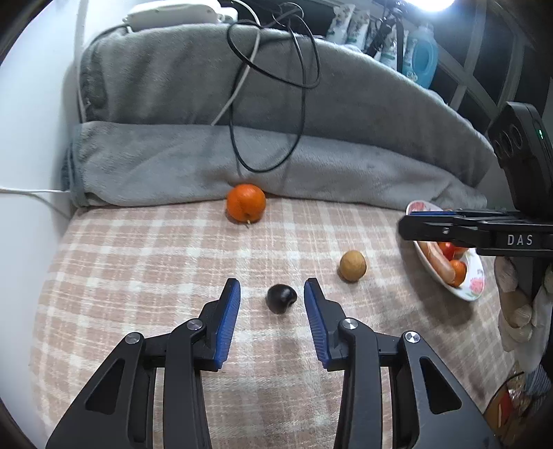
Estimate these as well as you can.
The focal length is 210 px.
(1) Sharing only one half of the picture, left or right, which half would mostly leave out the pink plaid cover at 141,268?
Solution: right
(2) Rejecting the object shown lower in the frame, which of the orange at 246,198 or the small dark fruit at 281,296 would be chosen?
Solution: the orange
